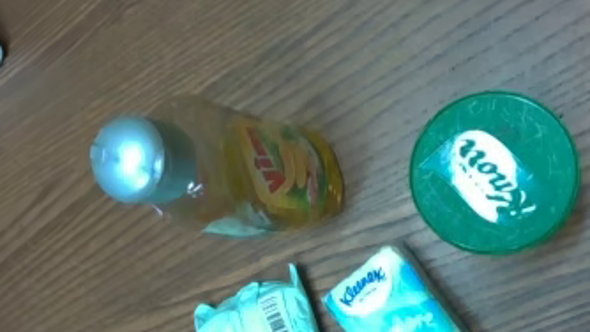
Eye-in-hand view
**the camera and point (x=366, y=135) less than 40 cm apart?
(a) No
(b) Yes**
b

**Point (x=405, y=241) and point (x=103, y=59): which is further from the camera?
(a) point (x=405, y=241)
(b) point (x=103, y=59)**
b

**From the camera's viewpoint, is point (x=350, y=108) closer in than point (x=513, y=173)?
(a) No
(b) Yes**
a

**Need depth of point (x=426, y=272) from the camera.
(a) 60 cm
(b) 31 cm**
b

**Looking at this photo, what's the depth of point (x=521, y=22)?
(a) 132 cm
(b) 30 cm
(c) 63 cm
(d) 275 cm**
b

